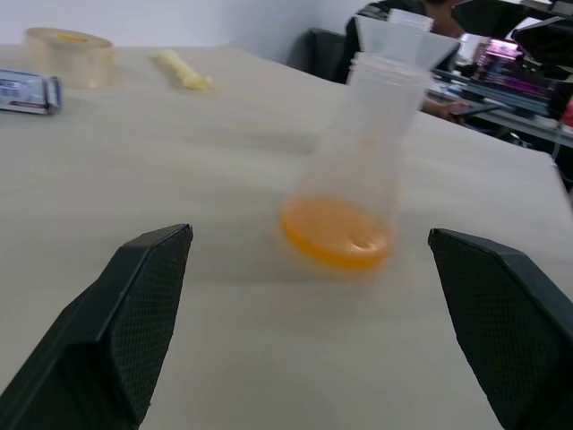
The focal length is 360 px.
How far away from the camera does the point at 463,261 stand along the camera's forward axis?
0.085m

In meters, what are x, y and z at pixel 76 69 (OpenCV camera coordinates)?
(-0.251, -0.177, 0.422)

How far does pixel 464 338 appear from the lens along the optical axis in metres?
0.082

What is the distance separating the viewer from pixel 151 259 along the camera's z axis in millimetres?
72

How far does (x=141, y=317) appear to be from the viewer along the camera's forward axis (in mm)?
67

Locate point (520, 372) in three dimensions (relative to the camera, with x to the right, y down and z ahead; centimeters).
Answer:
(4.3, 2.9, 6.4)

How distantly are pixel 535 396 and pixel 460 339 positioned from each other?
0.022 m

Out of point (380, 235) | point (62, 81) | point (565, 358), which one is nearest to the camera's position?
point (565, 358)

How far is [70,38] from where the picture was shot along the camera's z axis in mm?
433

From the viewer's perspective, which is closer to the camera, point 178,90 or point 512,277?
point 512,277

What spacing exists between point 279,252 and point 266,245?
11mm

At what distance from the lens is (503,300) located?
69 mm

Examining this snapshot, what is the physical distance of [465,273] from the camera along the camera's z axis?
83 millimetres

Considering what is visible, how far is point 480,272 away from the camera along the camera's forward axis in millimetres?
77

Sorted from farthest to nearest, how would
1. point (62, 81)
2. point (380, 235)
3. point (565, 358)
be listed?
point (62, 81), point (380, 235), point (565, 358)

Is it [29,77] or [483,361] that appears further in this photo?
[29,77]

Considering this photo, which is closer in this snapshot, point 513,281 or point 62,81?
point 513,281

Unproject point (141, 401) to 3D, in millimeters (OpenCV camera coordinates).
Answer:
(-28, 36, 68)

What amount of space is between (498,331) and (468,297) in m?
0.011

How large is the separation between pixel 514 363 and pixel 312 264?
169 mm

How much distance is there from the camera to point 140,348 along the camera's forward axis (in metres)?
0.067
